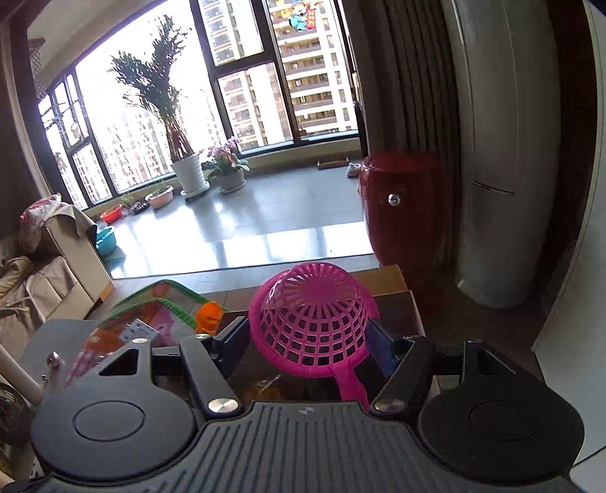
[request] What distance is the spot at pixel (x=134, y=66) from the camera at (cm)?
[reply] 203.1 cm.
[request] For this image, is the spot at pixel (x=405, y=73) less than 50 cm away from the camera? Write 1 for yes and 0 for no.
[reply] 0
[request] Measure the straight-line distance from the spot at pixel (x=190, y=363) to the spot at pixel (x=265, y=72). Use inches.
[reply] Around 115.9 in.
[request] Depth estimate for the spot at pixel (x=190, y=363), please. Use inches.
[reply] I'd say 2.9 in.
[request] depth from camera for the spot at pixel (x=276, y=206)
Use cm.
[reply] Approximately 210.1 cm.
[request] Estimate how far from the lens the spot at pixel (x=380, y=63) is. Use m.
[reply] Around 0.747 m.
